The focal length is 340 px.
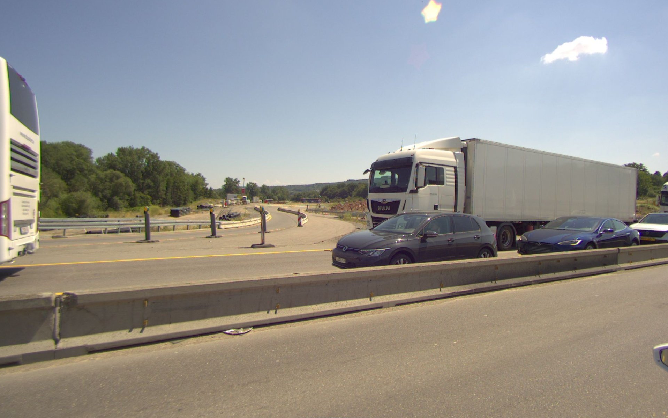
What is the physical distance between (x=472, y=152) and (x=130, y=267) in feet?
36.3

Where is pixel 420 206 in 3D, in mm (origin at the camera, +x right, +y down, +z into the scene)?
(2804, -63, 11146)

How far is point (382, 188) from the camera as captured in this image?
1218cm

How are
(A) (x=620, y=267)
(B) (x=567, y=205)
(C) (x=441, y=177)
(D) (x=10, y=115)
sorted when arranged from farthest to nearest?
(B) (x=567, y=205) → (C) (x=441, y=177) → (A) (x=620, y=267) → (D) (x=10, y=115)

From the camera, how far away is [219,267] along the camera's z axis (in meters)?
8.12

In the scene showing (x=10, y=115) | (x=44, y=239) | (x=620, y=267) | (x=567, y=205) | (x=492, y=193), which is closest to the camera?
(x=10, y=115)

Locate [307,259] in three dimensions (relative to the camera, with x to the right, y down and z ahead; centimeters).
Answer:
(-74, 135, 946)

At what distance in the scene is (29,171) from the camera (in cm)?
660

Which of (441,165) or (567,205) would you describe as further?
(567,205)

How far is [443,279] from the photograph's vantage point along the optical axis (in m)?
6.00

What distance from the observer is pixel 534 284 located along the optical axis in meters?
6.86

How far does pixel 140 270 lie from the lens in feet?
24.7

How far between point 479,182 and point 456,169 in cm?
120

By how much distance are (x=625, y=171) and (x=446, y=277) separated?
18698mm

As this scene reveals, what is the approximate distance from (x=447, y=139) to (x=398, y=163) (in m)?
2.06

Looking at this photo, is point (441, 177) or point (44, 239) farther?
point (441, 177)

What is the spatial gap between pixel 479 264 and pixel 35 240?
895 cm

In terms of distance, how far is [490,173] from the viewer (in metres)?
12.7

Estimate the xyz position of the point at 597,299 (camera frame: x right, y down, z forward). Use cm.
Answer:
(456, 150, 590)

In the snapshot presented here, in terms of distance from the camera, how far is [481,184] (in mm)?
12455

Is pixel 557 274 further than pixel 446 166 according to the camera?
No

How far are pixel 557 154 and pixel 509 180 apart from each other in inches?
143

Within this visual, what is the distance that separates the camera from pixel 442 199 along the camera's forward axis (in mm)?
11636
